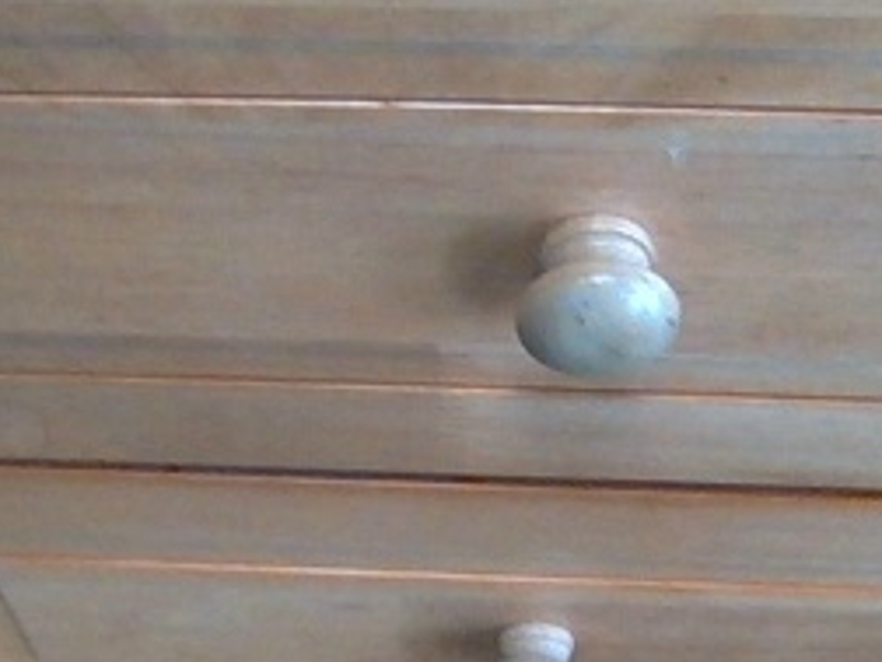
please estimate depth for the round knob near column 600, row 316 0.209 m
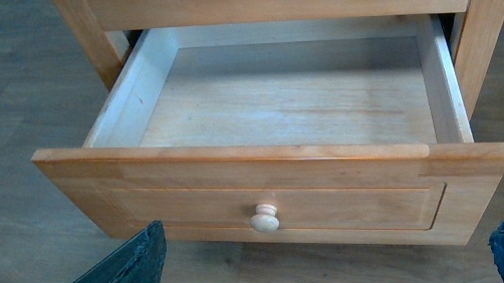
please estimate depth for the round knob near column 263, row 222 0.336 m
